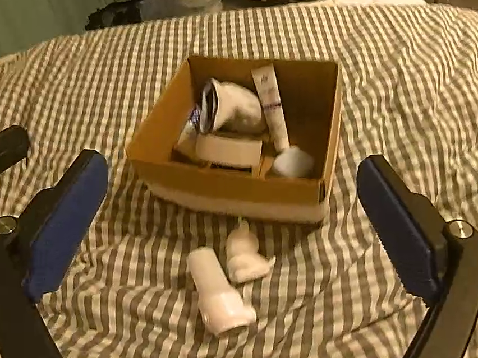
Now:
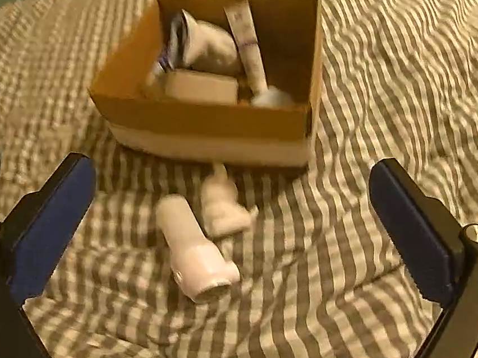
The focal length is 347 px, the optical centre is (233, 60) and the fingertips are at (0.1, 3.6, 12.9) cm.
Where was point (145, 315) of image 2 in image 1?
[175, 345]
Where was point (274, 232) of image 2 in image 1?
[288, 280]
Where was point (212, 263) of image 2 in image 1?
[233, 308]
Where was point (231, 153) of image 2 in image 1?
[254, 209]
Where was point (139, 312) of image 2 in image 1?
[171, 343]
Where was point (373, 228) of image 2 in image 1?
[373, 280]
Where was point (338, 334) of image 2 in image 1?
out of view
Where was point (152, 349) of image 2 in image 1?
out of view
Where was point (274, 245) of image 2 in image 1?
[287, 291]
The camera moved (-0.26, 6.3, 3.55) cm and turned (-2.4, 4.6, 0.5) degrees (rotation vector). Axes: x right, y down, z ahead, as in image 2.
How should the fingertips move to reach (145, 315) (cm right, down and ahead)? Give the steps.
Match in image 1: (175, 345)
Lens distortion: too large to triangulate
Depth ≈ 23.1 cm
Right of the camera ≈ -7.6 cm
Down from the camera ≈ 22.0 cm
From the fingertips = (right, down, depth) − fingertips = (-7.6, 22.0, 23.1) − (0.1, 3.6, 12.9) = (-7.7, 18.4, 10.2) cm
Would the fingertips close on that exact spot? no
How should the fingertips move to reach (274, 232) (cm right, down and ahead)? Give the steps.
Match in image 1: (288, 280)
Lens distortion: too large to triangulate
Depth ≈ 29.3 cm
Right of the camera ≈ 3.8 cm
Down from the camera ≈ 16.1 cm
From the fingertips = (right, down, depth) − fingertips = (3.8, 16.1, 29.3) − (0.1, 3.6, 12.9) = (3.7, 12.5, 16.4) cm
Would the fingertips close on that exact spot? no
